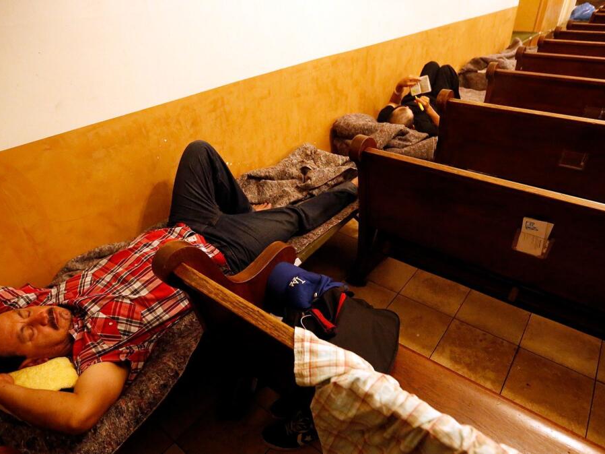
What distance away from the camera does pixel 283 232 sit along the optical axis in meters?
1.73

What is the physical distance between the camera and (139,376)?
3.99 feet

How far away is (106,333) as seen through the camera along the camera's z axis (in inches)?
48.4

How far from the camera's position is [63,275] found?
1.54 metres

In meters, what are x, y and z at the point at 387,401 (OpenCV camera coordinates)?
(0.13, 0.25, 0.52)

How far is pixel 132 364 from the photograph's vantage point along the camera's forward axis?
1.22 m

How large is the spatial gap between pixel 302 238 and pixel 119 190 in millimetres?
869

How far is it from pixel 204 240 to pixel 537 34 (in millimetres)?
6973

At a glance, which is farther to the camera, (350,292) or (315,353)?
(350,292)

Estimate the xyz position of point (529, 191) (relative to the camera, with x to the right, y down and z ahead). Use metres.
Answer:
(0.69, -0.11, 1.08)

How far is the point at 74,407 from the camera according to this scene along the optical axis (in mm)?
1012

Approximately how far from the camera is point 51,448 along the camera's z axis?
1.05m

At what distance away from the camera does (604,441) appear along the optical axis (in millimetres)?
1229

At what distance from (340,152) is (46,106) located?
1830 mm

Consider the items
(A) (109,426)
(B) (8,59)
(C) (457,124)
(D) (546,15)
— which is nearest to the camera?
(A) (109,426)

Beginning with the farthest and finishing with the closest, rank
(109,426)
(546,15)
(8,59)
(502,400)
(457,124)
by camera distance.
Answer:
(546,15), (457,124), (8,59), (109,426), (502,400)

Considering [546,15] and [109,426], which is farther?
[546,15]

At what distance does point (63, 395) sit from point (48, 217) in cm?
76

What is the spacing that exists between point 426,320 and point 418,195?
0.68 metres

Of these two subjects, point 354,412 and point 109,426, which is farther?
point 109,426

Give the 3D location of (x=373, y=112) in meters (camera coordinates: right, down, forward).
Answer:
(0.62, -0.99, 3.11)

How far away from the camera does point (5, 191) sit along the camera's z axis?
4.43 ft

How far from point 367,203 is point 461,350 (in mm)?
773
